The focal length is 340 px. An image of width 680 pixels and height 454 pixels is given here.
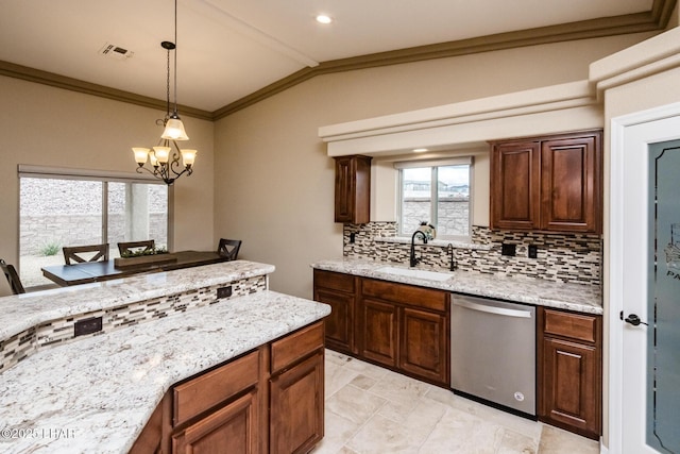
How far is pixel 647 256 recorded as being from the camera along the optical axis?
1866 millimetres

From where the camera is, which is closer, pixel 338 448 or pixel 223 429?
pixel 223 429

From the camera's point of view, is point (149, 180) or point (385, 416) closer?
point (385, 416)

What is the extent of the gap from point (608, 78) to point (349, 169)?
2317 millimetres

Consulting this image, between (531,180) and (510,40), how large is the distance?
1.34m

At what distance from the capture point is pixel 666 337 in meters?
1.79

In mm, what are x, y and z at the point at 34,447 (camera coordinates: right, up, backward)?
(-772, -556, -856)

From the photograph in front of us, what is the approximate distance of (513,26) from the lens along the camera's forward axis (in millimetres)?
2883

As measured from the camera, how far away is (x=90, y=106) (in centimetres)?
459

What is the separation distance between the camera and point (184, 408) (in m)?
1.30

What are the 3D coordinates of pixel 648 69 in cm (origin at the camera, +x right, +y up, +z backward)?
(164, 84, -180)

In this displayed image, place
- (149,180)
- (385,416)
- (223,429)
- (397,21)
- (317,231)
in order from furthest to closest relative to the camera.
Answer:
(149,180) → (317,231) → (397,21) → (385,416) → (223,429)

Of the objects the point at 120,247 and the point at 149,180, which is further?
the point at 149,180

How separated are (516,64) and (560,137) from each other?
0.94 meters

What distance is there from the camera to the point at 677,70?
172cm

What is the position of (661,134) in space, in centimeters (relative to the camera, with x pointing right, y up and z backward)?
(169, 49, -178)

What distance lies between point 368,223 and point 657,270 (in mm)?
2569

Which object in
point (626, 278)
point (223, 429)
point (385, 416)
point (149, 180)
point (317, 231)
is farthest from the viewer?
point (149, 180)

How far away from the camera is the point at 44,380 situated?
1.22 metres

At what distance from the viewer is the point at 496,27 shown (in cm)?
293

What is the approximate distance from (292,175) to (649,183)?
3.69 meters

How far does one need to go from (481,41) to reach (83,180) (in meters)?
5.14

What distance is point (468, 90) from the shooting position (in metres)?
3.26
